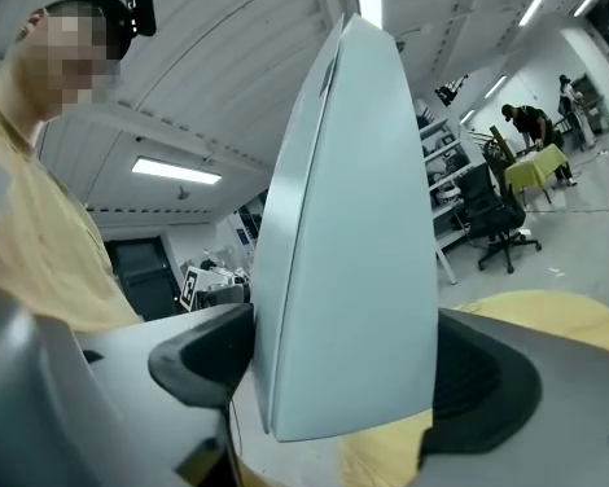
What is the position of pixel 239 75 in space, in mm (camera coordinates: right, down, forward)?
(-725, -1635, 1523)

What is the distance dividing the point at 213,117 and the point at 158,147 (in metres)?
0.757

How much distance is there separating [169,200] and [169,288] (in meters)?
1.596

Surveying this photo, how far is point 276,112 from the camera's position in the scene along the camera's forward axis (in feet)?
7.579

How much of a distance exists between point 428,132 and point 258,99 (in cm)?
262.3

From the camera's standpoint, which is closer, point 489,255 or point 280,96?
point 489,255

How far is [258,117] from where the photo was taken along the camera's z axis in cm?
227.8

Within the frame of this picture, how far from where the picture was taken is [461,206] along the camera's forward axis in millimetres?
2144

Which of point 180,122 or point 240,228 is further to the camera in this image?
point 240,228

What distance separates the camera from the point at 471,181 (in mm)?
1696

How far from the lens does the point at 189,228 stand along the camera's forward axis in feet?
12.854

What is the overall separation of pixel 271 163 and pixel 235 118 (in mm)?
1626

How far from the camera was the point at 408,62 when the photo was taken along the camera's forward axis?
1.975 m

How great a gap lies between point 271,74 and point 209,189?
2.458 meters

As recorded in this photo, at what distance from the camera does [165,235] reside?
3.449m

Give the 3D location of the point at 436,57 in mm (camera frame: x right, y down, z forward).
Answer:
(2146, -3097, 1931)

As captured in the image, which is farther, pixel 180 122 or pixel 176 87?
pixel 180 122

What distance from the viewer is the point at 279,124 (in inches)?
103.13

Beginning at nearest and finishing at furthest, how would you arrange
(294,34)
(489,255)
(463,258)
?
(294,34)
(489,255)
(463,258)

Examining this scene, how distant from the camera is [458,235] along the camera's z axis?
7.790ft

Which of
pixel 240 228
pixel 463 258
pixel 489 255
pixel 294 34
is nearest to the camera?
pixel 294 34

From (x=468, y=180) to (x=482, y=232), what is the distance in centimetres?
71.1

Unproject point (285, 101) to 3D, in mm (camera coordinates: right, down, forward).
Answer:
(-302, -1836, 2180)
